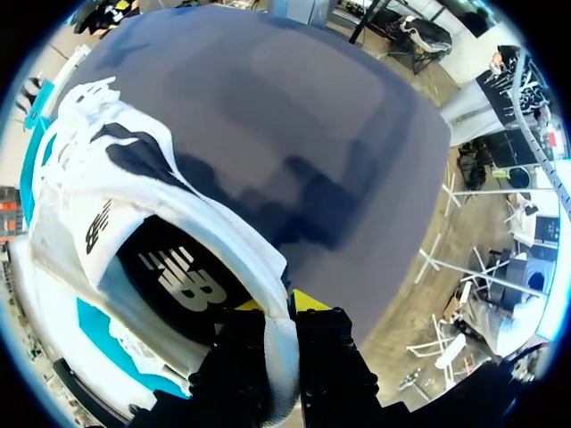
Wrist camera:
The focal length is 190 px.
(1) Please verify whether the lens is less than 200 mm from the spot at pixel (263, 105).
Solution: Nope
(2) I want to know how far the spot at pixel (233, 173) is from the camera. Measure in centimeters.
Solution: 31.9 cm
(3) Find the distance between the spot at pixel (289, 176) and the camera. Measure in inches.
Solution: 12.9 in
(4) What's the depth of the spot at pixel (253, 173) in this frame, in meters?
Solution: 0.322 m
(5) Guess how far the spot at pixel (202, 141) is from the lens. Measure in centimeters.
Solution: 31.1 cm
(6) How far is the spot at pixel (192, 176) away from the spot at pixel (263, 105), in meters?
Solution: 0.193 m
